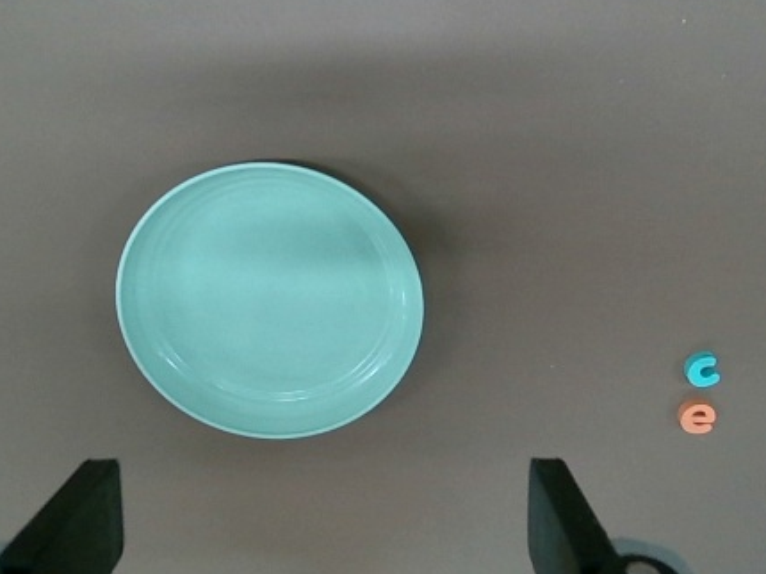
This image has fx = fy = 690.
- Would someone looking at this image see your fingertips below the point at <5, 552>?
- no
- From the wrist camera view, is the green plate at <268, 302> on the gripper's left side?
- yes
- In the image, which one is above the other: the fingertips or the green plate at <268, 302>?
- the green plate at <268, 302>
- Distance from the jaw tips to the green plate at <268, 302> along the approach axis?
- 303 mm
